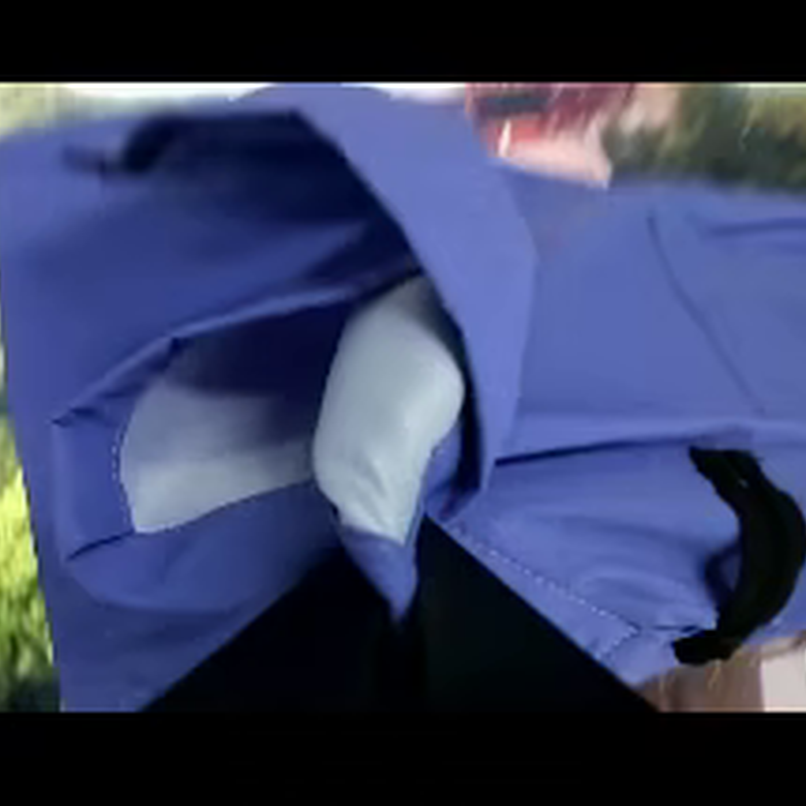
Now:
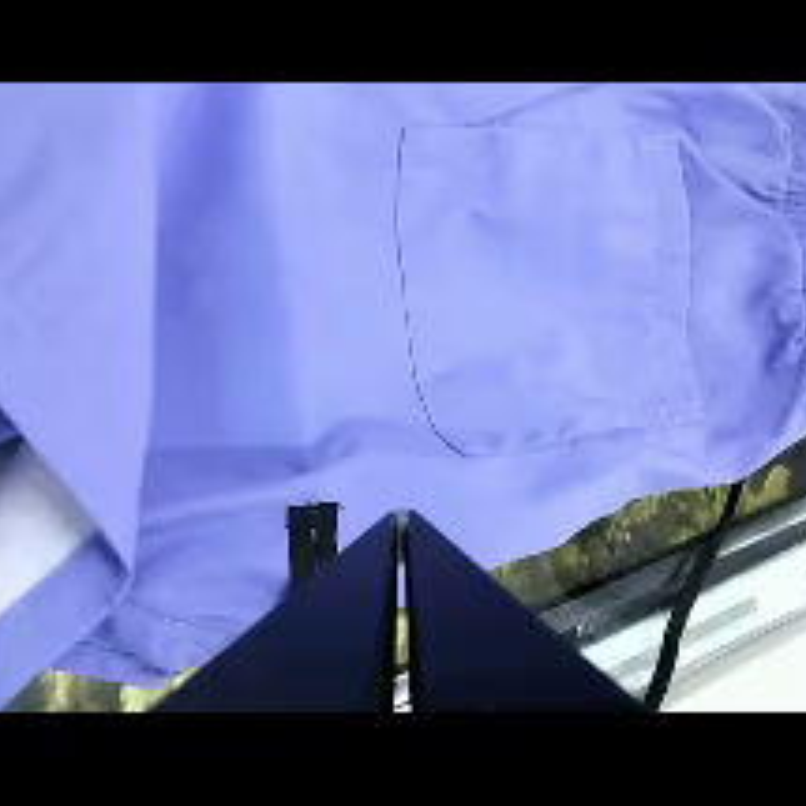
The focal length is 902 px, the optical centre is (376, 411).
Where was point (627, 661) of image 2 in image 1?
out of view
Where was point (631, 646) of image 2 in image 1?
out of view
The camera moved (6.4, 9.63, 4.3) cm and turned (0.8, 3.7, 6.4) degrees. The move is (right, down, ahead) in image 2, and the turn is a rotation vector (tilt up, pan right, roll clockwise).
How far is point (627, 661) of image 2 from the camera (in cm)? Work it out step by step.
In image 1: out of view, so can't triangulate
Estimated depth ≈ 41.6 cm
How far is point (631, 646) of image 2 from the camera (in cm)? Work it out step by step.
In image 1: out of view, so can't triangulate
Estimated depth ≈ 41.7 cm
